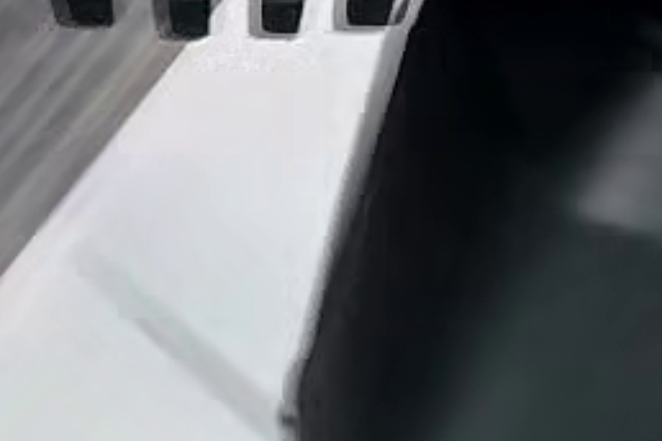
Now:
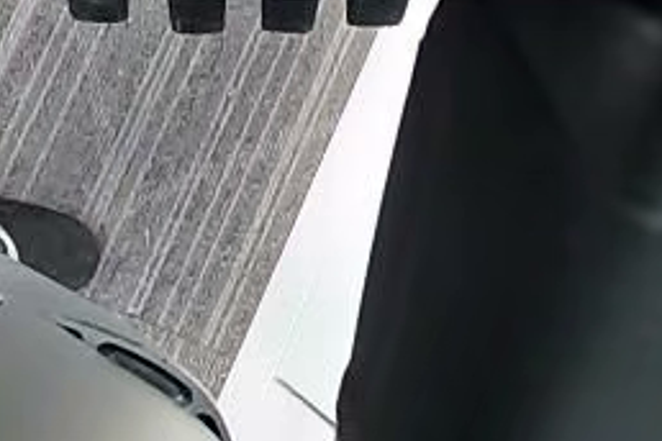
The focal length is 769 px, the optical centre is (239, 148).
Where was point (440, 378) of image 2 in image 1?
on the gripper
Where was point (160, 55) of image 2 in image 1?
out of view
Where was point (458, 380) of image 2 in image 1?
on the gripper
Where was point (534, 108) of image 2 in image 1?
on the gripper
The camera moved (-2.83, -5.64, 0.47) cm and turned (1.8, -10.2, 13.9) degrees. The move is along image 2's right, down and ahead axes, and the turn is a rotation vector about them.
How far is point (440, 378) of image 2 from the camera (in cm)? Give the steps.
In image 1: it moves with the camera, so can't triangulate
Depth ≈ 5.9 cm
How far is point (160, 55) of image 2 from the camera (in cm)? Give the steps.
In image 1: out of view, so can't triangulate
Depth ≈ 64.3 cm
